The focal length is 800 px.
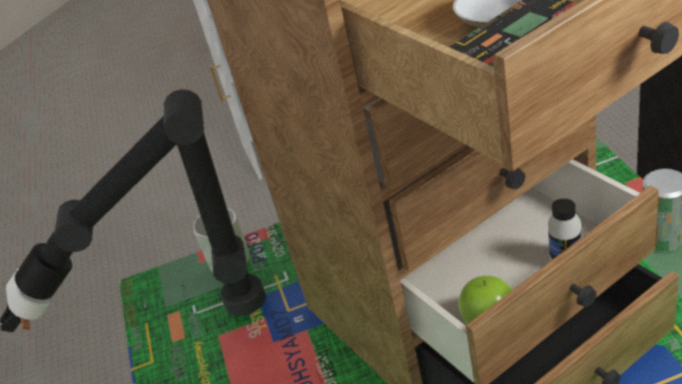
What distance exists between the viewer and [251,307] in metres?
1.346

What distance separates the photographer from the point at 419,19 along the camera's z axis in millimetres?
909

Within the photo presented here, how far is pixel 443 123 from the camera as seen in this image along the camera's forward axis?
0.735m

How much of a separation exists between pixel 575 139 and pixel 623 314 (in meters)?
0.235

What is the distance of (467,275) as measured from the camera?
3.699 ft

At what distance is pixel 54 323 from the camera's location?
8.628 feet

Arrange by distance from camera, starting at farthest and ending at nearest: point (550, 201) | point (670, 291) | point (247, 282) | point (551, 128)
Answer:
1. point (247, 282)
2. point (550, 201)
3. point (670, 291)
4. point (551, 128)

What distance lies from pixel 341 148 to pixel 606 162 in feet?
2.500

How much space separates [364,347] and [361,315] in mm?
88

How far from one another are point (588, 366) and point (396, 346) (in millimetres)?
246

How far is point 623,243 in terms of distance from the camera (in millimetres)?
1037

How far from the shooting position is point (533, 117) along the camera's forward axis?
0.664m

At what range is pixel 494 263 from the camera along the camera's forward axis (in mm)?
1135

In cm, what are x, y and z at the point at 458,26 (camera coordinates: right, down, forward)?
(12.9, -18.0, 88.0)

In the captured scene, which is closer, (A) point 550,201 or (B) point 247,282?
(A) point 550,201

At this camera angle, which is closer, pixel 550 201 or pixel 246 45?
pixel 246 45

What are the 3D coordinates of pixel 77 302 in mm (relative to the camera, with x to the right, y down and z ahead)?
(-885, 370, 2686)
